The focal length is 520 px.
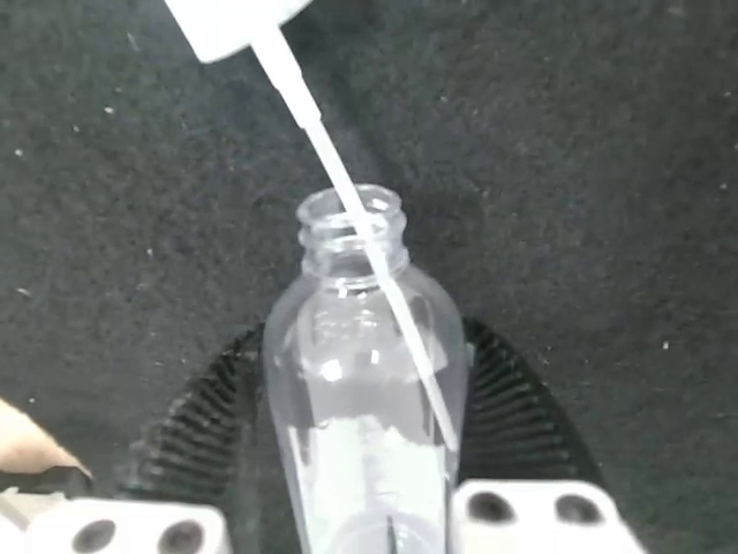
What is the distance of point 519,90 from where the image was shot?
0.354 ft

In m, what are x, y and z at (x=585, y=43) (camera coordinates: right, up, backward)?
(0.044, 0.045, -0.104)

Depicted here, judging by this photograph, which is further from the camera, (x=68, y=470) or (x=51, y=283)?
(x=68, y=470)

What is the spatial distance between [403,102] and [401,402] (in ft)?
0.206

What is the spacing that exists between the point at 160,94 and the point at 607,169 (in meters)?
0.097

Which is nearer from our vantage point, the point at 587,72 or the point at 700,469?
the point at 587,72

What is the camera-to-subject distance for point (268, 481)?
0.159 metres

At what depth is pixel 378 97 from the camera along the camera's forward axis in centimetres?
10.9

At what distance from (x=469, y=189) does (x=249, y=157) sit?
0.162 ft

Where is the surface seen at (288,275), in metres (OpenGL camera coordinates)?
(-0.018, -0.001, -0.128)

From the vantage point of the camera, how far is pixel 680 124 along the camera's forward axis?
4.33 inches

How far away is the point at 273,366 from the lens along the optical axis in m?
0.114

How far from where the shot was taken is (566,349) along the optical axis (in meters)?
0.136

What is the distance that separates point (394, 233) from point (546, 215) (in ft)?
0.120

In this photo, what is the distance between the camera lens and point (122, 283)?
0.427 ft

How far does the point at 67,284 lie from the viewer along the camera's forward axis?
131 millimetres

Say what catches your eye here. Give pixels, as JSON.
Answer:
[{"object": "clear bottle", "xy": [356, 427]}]

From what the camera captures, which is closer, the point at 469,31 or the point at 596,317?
the point at 469,31
